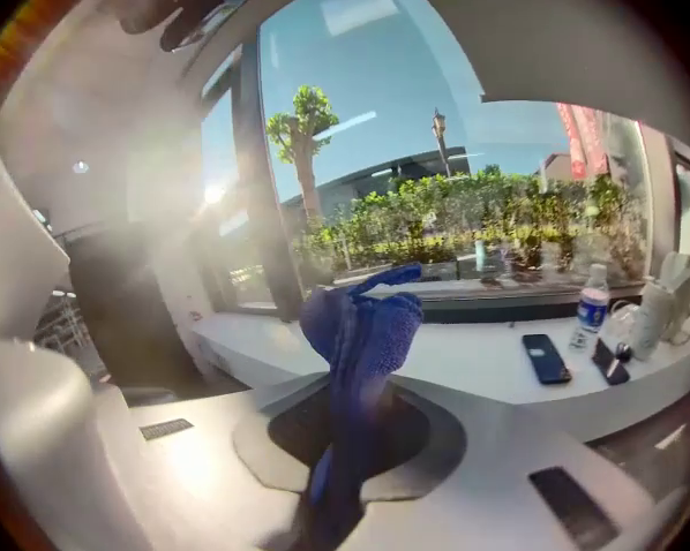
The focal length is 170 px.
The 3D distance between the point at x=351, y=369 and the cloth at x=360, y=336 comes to 18 mm.
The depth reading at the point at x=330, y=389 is 83 mm.
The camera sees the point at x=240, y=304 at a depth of 1114 mm.
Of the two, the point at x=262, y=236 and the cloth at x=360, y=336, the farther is the point at x=262, y=236.
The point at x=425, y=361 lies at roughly 385 mm from the camera.
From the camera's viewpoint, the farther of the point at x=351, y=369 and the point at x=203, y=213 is the point at x=203, y=213.
